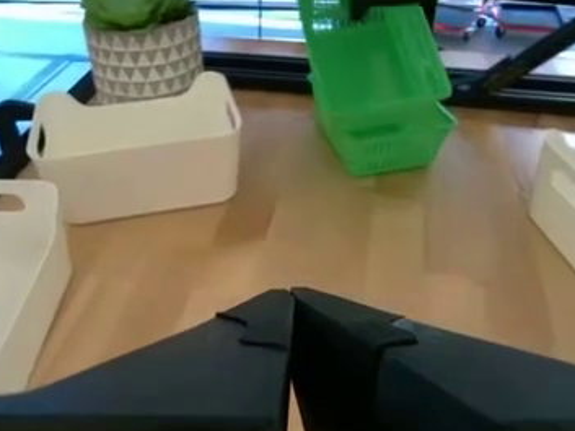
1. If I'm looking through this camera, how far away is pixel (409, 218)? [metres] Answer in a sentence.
The range from the camera to pixel (409, 218) is 0.515 m.
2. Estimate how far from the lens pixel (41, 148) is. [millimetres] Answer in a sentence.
Pixel (41, 148) appears at a camera distance of 500 mm.
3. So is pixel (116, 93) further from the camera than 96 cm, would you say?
No.
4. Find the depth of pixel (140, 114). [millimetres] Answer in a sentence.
From where the picture was taken, pixel (140, 114) is about 566 mm away.
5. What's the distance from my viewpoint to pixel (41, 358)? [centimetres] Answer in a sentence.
From where the picture was taken, pixel (41, 358) is about 37.6 cm away.
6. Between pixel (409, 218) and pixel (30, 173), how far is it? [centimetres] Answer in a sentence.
A straight line from pixel (30, 173) to pixel (409, 218) would be 39.8 cm long.
